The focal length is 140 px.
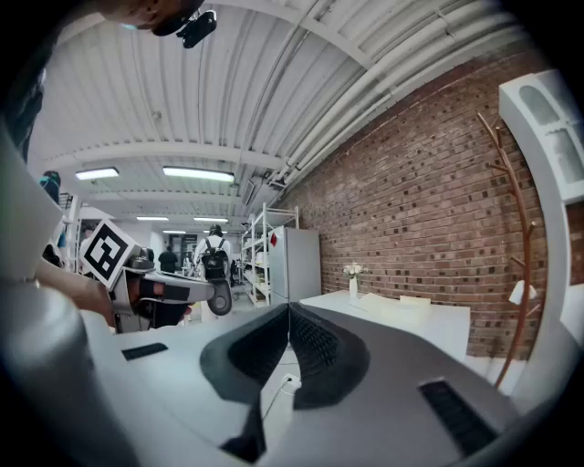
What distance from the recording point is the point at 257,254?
2.536 metres

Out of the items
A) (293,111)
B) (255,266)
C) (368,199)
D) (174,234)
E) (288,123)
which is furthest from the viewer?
(174,234)

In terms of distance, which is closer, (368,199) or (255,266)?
(368,199)

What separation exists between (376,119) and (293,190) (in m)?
1.789

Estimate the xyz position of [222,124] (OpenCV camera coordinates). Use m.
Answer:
(-0.935, -1.453, 1.425)

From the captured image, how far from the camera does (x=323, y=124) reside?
1206 mm

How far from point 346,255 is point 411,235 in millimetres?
703

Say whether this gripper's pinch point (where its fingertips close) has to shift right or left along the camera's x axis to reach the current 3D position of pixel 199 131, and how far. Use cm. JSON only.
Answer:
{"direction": "left", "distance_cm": 127.2}

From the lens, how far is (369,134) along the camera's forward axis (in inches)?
46.53

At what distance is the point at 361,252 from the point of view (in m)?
1.293

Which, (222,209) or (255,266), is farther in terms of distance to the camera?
(222,209)

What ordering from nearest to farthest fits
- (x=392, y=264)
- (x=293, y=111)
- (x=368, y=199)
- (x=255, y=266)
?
(x=392, y=264) < (x=368, y=199) < (x=293, y=111) < (x=255, y=266)

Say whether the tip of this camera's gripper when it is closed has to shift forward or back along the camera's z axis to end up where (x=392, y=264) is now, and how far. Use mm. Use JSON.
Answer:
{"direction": "forward", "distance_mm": 899}

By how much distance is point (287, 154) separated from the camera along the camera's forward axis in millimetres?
2153

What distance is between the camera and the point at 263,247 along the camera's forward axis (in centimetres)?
256.6

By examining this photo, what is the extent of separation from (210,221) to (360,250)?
4.355 metres

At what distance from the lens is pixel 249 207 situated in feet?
11.701

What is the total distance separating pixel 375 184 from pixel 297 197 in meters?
1.470

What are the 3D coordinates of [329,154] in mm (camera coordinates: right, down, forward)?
(515, -1106, 1732)

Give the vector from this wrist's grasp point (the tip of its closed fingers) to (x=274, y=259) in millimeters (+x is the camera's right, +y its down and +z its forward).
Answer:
(-229, 271, 1618)

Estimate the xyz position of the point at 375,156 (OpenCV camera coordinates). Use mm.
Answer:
(820, -771, 1145)

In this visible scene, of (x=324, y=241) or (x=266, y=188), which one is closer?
(x=324, y=241)

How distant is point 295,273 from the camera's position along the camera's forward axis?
5.038ft

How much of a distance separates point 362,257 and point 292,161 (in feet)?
5.018

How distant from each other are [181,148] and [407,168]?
8.940ft

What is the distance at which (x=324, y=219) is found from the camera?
1.812 metres

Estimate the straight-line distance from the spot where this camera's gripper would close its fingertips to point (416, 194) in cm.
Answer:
127.1
